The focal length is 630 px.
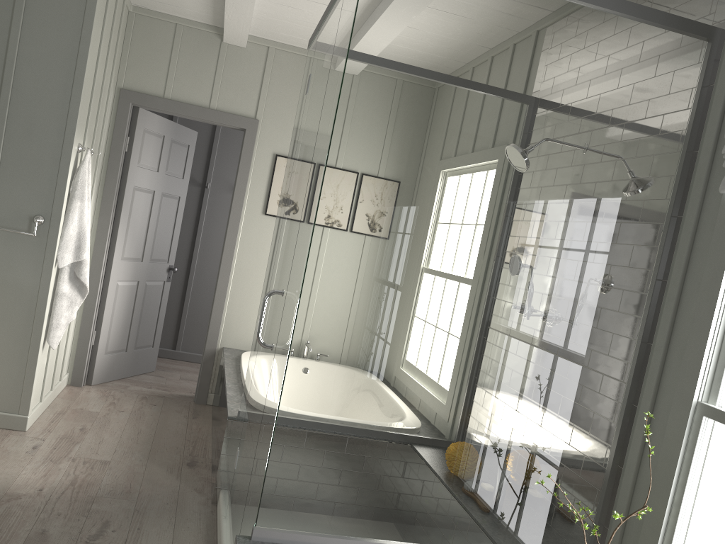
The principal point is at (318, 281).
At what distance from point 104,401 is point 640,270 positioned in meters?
3.59

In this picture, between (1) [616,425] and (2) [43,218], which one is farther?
(2) [43,218]

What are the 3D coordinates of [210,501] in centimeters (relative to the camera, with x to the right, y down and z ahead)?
(-56, 112, 321)

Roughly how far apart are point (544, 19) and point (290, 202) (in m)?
1.16

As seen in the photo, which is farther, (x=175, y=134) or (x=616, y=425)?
(x=175, y=134)

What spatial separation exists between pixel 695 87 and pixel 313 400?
64.1 inches

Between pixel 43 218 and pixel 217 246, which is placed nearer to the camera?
pixel 43 218

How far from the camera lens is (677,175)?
2.09 metres

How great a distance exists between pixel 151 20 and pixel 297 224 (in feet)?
9.68

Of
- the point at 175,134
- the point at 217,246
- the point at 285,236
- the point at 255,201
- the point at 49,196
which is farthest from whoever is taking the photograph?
the point at 217,246

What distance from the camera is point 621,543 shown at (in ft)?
6.80

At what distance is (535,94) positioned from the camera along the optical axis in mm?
1986

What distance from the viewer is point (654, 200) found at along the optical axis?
209cm

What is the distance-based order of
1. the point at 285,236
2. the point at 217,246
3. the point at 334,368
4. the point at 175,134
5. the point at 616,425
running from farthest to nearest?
the point at 217,246, the point at 175,134, the point at 285,236, the point at 616,425, the point at 334,368

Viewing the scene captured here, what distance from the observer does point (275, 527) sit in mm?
1994

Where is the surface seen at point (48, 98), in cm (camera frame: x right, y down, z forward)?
(-150, -102, 347)

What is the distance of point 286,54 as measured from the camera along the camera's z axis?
465 cm

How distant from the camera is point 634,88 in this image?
2.04 metres

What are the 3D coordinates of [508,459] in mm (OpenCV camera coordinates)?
(638, 596, 2103)

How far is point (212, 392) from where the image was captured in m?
4.83

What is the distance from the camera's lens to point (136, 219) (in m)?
4.80

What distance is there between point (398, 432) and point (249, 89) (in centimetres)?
332

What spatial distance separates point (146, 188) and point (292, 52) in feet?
4.96
